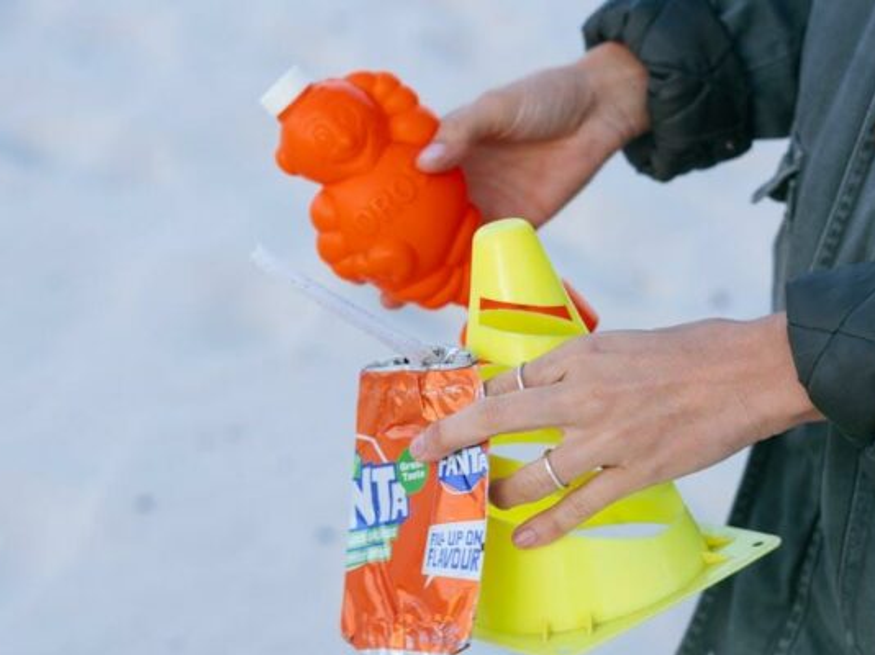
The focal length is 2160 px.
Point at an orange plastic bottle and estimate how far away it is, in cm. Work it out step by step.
Position in the image: (380, 187)
Edge pixels: (292, 69), (590, 325)
Apparent span = √((590 − 292)² + (325 − 69)²) = 393 px
Actual span ≈ 17.9 cm
Depth = focal length × actual span ÷ apparent span = 2160 × 17.9 ÷ 393 = 98.4 cm
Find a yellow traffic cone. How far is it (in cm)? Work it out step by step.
Position in the image: (600, 547)
Edge pixels: (489, 223), (620, 632)
Apparent span = √((620 − 489)² + (632 − 223)²) = 429 px
Actual span ≈ 17.5 cm
Depth = focal length × actual span ÷ apparent span = 2160 × 17.5 ÷ 429 = 88.1 cm
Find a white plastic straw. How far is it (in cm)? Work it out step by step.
Position in the image: (348, 310)
Edge pixels: (253, 252), (433, 359)
Apparent span = √((433 − 253)² + (359 − 252)²) = 209 px
Actual span ≈ 8.4 cm
Depth = focal length × actual span ÷ apparent span = 2160 × 8.4 ÷ 209 = 86.8 cm
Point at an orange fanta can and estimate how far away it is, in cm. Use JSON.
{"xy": [412, 518], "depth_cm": 83.8}
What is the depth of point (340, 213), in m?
0.985
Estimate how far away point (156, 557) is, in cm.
126.6
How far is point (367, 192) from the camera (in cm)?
98.0
